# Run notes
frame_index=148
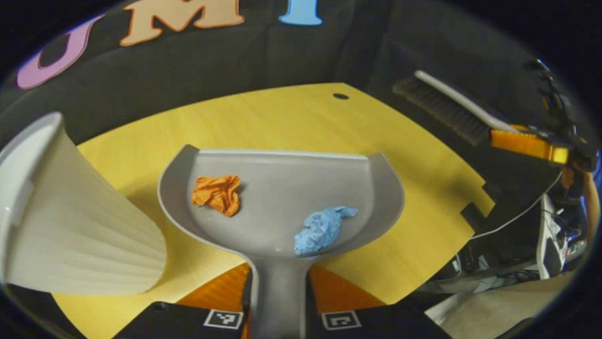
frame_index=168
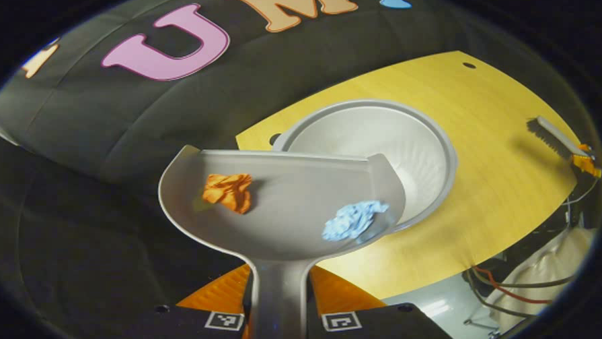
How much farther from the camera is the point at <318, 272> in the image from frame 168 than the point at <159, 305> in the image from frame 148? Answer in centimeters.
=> 6
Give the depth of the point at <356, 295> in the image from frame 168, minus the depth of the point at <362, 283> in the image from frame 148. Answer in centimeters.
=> -12
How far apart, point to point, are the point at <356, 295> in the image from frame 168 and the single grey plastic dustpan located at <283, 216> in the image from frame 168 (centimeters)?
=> 8
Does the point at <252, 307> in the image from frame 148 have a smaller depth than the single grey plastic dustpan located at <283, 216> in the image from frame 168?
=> yes
